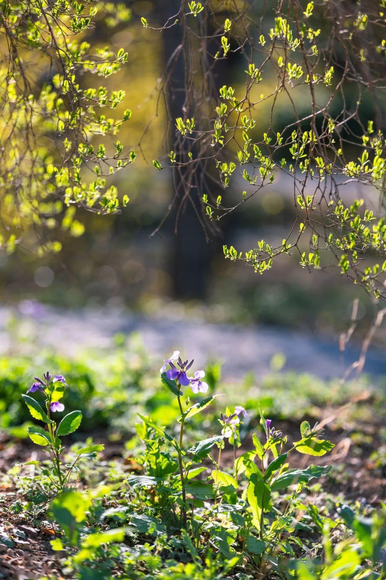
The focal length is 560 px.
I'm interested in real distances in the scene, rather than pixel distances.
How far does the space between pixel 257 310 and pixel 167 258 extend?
85.9 inches

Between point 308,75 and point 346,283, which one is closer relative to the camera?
point 308,75

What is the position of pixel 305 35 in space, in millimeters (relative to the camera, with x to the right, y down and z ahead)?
(413, -935, 2055)

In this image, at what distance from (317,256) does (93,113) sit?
119cm

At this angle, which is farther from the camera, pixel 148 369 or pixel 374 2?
pixel 148 369

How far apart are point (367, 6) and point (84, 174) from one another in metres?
9.66

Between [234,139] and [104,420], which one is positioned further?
[104,420]

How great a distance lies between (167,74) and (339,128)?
883 mm

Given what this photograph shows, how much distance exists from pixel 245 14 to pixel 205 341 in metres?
5.44

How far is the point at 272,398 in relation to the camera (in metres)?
4.12

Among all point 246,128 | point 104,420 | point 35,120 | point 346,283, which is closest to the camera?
point 246,128

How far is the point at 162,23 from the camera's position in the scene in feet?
24.0

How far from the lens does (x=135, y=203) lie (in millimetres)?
13039

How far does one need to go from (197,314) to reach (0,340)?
3595mm

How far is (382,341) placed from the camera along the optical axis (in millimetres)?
8492

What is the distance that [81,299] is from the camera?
398 inches

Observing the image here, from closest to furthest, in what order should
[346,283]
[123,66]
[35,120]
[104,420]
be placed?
[35,120] → [104,420] → [123,66] → [346,283]

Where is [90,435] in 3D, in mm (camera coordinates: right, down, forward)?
(-684, 967, 3713)

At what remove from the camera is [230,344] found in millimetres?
7383

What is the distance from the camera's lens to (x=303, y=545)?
2.24 meters

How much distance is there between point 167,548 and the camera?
78.1 inches

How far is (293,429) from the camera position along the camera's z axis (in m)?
4.03

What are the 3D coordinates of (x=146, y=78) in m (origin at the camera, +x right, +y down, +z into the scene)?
(-0.91, -4.13, 10.93)
